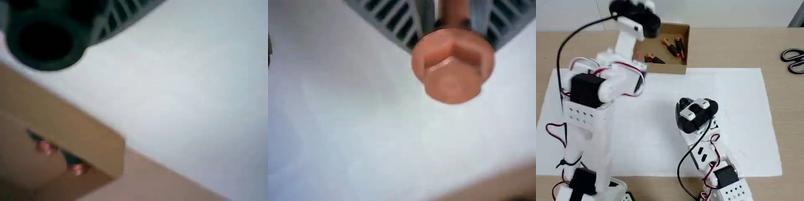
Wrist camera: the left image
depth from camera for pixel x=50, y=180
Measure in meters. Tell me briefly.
Pixel x=50, y=180 sits about 0.243 meters away.

